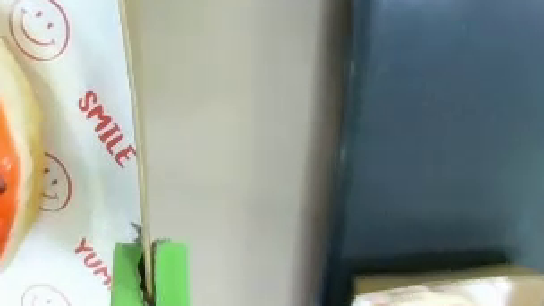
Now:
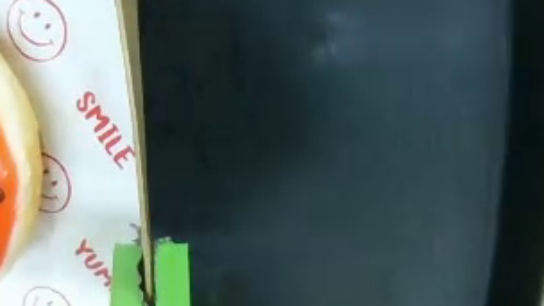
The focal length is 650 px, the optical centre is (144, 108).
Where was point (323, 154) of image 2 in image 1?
out of view
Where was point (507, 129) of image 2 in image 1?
out of view
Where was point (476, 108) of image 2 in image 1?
out of view
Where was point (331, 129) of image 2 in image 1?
out of view
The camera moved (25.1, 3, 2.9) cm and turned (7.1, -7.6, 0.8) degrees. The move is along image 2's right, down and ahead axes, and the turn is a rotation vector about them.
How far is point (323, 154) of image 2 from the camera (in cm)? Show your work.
In image 1: out of view, so can't triangulate
Estimated depth ≈ 25.5 cm
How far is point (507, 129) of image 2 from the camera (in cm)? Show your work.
In image 1: out of view, so can't triangulate
Estimated depth ≈ 24.2 cm
